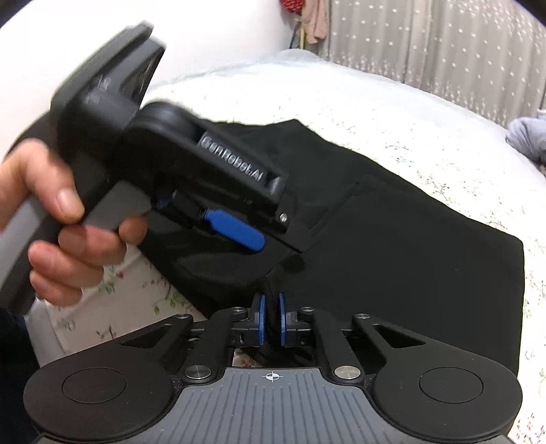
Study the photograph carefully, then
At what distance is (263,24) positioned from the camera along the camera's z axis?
5.726 ft

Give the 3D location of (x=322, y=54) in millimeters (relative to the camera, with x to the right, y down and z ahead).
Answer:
(436, -1732, 1946)

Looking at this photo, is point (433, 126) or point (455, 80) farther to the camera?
point (455, 80)

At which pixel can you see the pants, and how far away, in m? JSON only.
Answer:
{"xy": [392, 239], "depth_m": 0.192}

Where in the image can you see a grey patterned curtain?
[443,44]

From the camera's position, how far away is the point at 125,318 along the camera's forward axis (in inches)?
5.75

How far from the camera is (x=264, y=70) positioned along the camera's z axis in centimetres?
84.9

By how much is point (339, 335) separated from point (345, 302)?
80mm

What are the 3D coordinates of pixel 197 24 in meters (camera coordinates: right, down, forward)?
(-0.543, -1.453, 1.236)

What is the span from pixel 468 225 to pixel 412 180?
117 mm

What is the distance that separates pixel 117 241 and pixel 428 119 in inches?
29.77

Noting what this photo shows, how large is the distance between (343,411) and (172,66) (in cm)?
181.6

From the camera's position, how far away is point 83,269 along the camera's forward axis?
4.95 inches

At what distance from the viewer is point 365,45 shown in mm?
1674

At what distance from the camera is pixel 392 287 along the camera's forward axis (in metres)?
0.161

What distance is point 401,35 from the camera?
1.443m

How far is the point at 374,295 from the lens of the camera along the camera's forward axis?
0.156 m

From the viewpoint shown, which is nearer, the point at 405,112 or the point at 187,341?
the point at 187,341

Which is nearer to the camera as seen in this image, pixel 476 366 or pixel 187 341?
pixel 476 366
